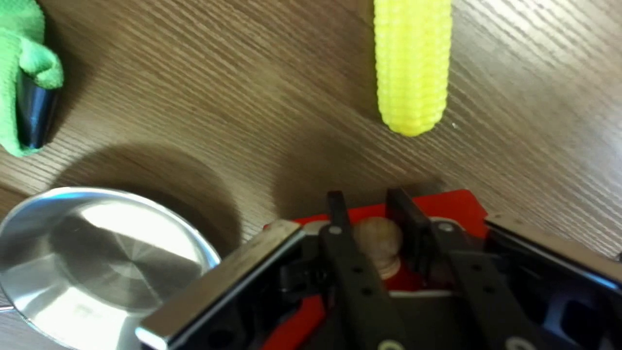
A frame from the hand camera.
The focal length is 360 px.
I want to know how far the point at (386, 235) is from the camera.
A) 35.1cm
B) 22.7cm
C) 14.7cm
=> C
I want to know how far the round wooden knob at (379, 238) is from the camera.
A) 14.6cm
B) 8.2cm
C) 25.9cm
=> A
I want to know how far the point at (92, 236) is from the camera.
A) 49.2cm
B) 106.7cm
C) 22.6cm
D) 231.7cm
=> C
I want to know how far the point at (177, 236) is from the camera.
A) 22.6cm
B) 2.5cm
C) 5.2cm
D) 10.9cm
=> A
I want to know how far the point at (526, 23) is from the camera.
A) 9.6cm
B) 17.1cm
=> B
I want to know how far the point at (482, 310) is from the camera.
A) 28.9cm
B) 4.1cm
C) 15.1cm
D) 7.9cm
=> D
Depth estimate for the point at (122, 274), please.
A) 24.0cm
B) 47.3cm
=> A
